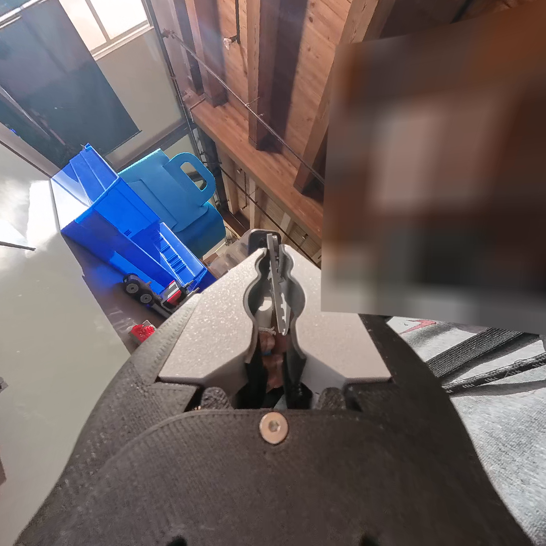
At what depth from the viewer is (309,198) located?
14.249 ft

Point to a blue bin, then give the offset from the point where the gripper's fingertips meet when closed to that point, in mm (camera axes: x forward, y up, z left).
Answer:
(127, 218), offset (420, 119, 364)

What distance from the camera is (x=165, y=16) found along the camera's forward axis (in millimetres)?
3366

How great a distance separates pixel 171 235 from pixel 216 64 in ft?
15.482

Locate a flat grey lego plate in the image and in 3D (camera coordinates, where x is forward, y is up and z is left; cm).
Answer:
(277,283), at (14.1, -0.7, -0.3)

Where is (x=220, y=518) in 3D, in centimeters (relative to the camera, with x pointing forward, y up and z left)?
(3.9, -4.2, 0.9)

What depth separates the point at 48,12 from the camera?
2522 millimetres

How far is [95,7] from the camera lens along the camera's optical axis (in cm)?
289.5

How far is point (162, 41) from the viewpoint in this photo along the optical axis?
3.397m

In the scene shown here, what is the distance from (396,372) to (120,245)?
0.378 m

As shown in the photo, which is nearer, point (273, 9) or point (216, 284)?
point (216, 284)

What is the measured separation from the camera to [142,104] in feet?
13.231

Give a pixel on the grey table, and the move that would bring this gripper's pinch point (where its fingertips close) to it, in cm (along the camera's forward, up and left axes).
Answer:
(44, 310), offset (1.2, -4.3, 16.5)

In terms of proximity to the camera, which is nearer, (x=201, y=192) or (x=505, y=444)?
(x=505, y=444)

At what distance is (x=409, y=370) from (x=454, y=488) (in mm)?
27

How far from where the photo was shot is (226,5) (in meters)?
3.000

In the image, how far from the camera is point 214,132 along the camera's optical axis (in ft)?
14.542

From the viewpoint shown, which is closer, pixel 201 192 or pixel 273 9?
pixel 201 192

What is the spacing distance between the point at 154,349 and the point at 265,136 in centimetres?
496.6

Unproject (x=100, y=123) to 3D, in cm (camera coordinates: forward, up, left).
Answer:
(361.6, 235.9, 271.8)
